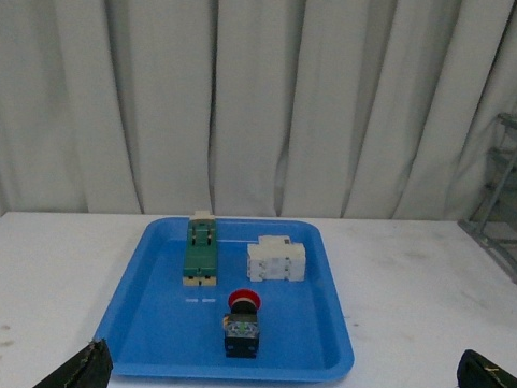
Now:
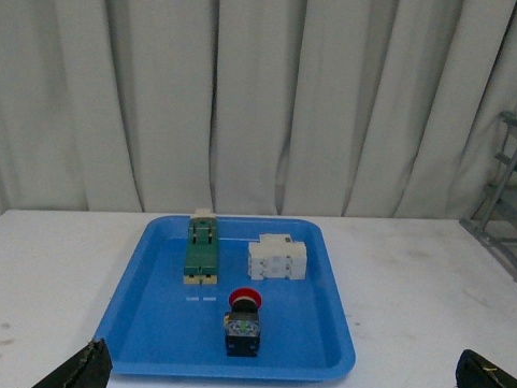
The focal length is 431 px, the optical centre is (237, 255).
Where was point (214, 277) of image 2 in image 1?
[213, 279]
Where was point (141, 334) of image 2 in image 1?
[140, 336]
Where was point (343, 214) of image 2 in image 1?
[342, 216]
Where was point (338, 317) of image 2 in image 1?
[336, 318]
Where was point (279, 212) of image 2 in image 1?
[279, 213]
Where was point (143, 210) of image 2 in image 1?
[142, 211]
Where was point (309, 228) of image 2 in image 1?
[307, 230]
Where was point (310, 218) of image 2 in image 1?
[308, 220]
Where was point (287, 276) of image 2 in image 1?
[286, 278]
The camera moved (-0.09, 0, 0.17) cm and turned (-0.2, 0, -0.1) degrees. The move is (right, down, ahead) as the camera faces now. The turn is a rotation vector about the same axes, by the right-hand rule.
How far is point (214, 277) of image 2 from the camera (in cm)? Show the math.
Match in image 1: (213, 279)
Lens distortion: small
Without the rotation = (213, 279) rotated by (0.2, 0, 0.1) degrees = (213, 277)
Parallax in x = 213 - 214 = -1 px, too small to triangulate
Depth by eye ≈ 57.5 cm
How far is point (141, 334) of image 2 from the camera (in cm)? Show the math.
Match in image 1: (140, 336)
Lens distortion: small
Without the rotation = (140, 336) rotated by (0.2, 0, 0.1) degrees = (140, 334)
Parallax in x = 140 - 141 = -1 px, too small to triangulate
Depth by eye ≈ 49.2 cm
